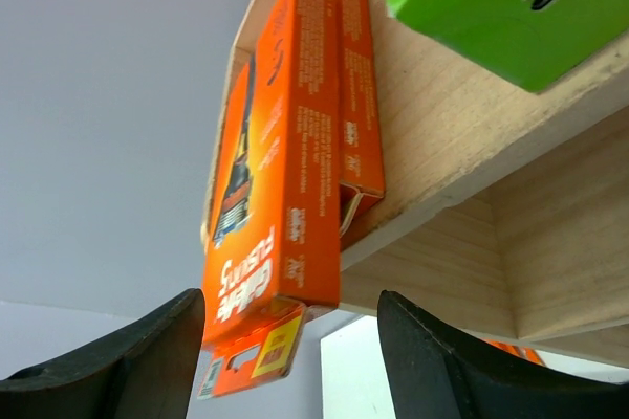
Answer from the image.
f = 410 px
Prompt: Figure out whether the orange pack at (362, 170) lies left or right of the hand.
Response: right

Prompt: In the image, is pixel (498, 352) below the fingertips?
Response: yes

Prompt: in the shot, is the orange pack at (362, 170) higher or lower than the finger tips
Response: higher

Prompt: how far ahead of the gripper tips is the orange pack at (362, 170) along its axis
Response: around 5.4 centimeters

